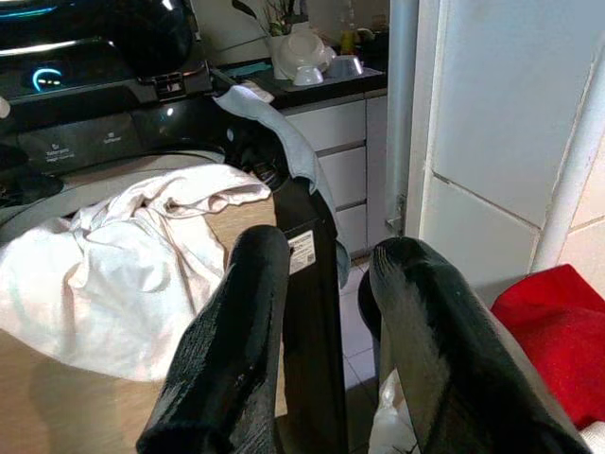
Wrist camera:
What's the depth of the surface at x=509, y=172 in this frame?
A) 11.5 centimetres B) 26.0 centimetres C) 17.3 centimetres
B)
Estimate, in the real 3D scene, the distance from the surface at x=562, y=350 to the surface at x=528, y=82.
A) 32.4 centimetres B) 15.6 centimetres C) 67.3 centimetres D) 139.5 centimetres
B)
What's the camera's distance to the surface at x=117, y=90?
A) 38.1 centimetres B) 95.2 centimetres C) 150.4 centimetres D) 60.2 centimetres
D)
Range to the surface at x=197, y=349?
A) 9.3 centimetres B) 14.0 centimetres C) 6.1 centimetres D) 21.3 centimetres
C)
